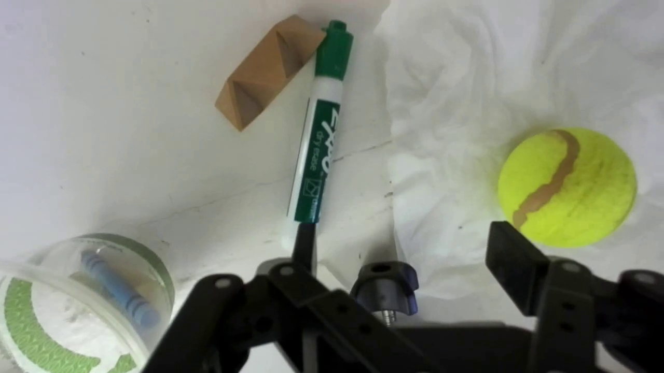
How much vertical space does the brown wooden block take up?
0.021 m
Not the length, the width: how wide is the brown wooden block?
0.022 m
